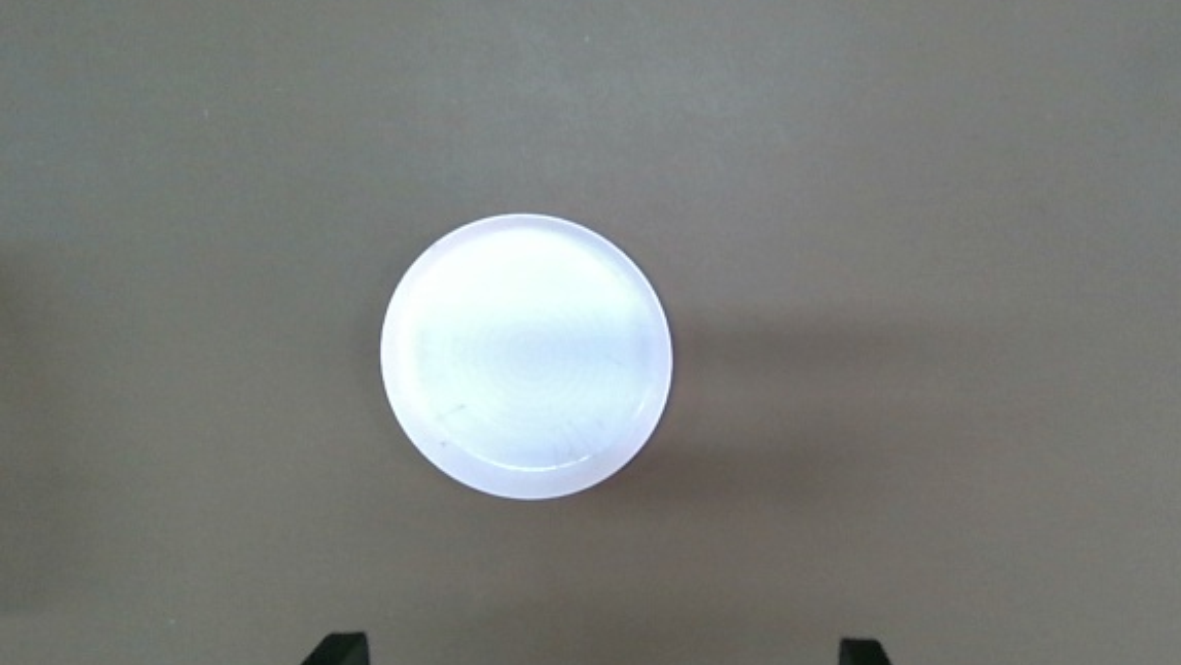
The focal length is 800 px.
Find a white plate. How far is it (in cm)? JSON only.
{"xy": [527, 342], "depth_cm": 51.8}
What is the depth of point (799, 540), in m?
0.548
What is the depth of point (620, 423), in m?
0.524
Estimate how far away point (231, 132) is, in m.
0.492
